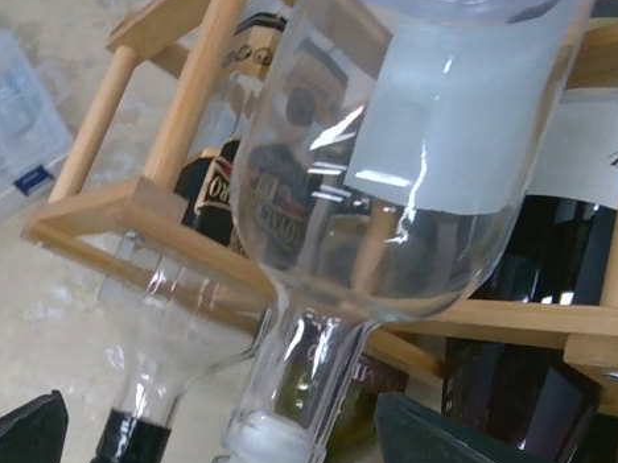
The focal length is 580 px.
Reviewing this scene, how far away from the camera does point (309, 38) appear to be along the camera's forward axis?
183mm

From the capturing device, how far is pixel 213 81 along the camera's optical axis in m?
0.205

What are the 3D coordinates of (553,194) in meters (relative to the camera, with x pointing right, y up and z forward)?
(0.096, 0.014, 0.243)

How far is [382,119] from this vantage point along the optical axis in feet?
0.561

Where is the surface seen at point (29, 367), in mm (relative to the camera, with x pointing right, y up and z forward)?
(-209, -102, 399)

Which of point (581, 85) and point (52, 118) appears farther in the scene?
point (52, 118)

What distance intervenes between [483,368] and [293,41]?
151mm

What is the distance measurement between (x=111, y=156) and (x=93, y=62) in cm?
9.6

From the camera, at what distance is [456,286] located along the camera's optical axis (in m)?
0.179

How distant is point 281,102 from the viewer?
18.2cm

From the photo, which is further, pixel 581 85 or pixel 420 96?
pixel 581 85

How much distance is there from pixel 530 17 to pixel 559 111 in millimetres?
78

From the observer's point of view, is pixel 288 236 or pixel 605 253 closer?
pixel 288 236

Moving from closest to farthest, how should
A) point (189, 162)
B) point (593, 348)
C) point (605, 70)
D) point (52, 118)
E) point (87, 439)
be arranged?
1. point (593, 348)
2. point (605, 70)
3. point (189, 162)
4. point (87, 439)
5. point (52, 118)

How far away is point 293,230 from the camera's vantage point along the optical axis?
17.3cm

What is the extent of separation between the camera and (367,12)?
0.180 m

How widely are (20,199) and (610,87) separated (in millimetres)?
393

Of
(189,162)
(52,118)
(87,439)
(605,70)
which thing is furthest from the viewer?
(52,118)

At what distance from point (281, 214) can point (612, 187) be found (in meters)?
0.138

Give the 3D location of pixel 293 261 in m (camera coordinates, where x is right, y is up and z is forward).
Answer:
(-0.005, -0.009, 0.174)

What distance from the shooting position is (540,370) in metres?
0.236

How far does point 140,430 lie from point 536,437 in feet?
0.522

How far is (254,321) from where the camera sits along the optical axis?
246 mm
